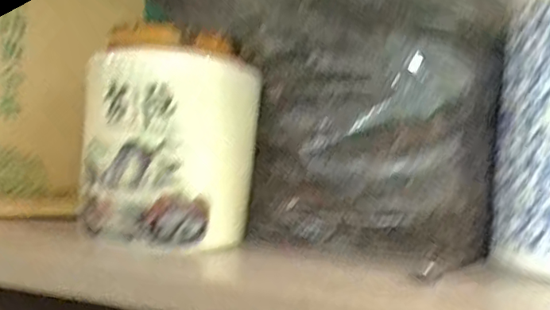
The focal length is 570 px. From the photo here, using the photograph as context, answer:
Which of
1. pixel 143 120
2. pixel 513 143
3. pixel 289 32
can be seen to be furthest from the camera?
pixel 289 32

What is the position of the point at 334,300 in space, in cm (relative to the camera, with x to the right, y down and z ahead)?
(2.7, 6.6, 25.6)

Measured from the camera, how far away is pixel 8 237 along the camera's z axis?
0.441 m

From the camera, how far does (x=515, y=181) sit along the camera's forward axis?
35.2cm

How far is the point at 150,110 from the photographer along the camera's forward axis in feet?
1.015

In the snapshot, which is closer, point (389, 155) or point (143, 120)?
point (143, 120)

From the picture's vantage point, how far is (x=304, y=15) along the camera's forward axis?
15.52 inches

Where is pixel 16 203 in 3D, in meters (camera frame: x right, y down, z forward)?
(-0.191, 0.036, 0.419)

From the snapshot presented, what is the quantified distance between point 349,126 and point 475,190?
3.85 inches

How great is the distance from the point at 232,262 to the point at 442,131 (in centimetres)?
16.0

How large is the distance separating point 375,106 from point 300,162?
61 millimetres

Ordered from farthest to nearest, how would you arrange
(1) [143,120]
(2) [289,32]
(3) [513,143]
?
1. (2) [289,32]
2. (3) [513,143]
3. (1) [143,120]

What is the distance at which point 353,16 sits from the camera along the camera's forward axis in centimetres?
38.5

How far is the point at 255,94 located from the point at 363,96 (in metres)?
0.072

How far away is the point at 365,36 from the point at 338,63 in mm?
24

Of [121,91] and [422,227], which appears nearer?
[121,91]

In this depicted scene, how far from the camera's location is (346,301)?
259 mm

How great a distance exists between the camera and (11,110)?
0.396 m

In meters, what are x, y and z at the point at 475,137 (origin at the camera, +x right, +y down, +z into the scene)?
(0.134, -0.012, 0.377)

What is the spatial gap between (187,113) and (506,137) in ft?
0.669

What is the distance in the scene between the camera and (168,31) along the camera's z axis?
0.315m

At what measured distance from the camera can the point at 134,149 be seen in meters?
0.312

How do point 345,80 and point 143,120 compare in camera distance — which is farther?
point 345,80
